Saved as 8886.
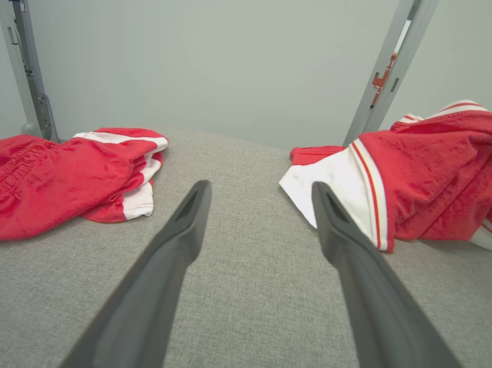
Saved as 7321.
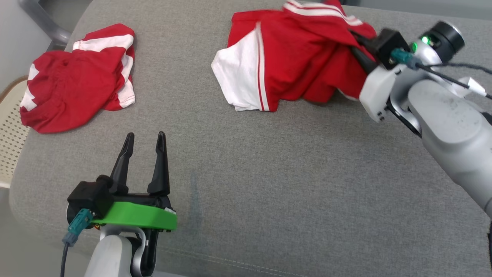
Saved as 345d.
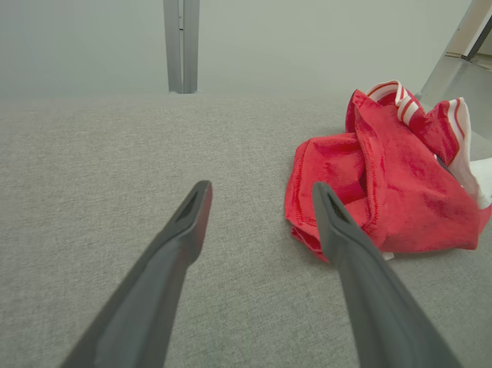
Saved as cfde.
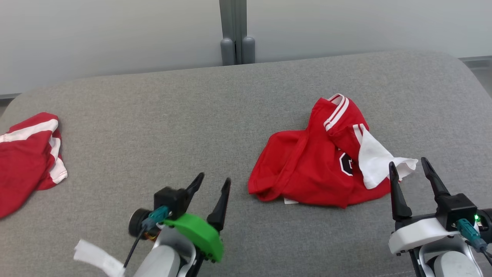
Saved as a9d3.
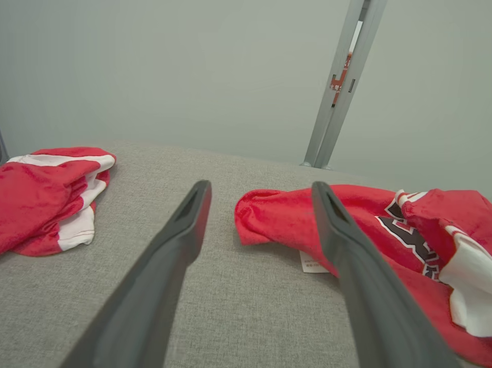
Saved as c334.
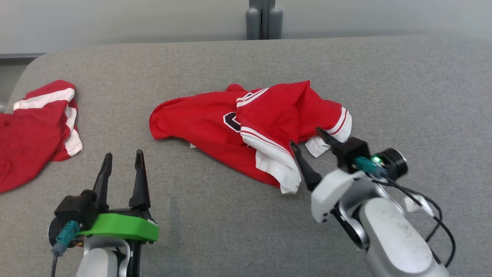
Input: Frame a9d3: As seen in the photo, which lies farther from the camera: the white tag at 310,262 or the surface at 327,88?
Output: The surface at 327,88
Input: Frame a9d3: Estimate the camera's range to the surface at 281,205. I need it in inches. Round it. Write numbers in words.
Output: Eleven inches
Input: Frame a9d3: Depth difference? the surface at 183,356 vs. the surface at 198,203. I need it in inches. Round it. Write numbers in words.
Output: Three inches
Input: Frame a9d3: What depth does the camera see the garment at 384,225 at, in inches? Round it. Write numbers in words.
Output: Nine inches
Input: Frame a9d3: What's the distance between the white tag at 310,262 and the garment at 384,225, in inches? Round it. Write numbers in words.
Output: Three inches
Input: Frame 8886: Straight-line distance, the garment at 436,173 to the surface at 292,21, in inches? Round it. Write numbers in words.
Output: Twenty inches
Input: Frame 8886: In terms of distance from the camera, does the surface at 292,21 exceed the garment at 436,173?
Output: Yes
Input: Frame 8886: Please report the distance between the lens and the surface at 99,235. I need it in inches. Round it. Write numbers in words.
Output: Nine inches
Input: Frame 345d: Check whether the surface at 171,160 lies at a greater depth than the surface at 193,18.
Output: No
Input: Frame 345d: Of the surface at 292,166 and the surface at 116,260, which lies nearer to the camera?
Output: The surface at 116,260
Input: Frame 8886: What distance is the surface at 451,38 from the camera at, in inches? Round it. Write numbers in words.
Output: Twenty-one inches
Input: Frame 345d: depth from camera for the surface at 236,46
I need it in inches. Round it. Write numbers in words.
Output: Twenty-six inches
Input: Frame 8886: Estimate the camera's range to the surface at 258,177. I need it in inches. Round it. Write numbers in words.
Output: Fourteen inches
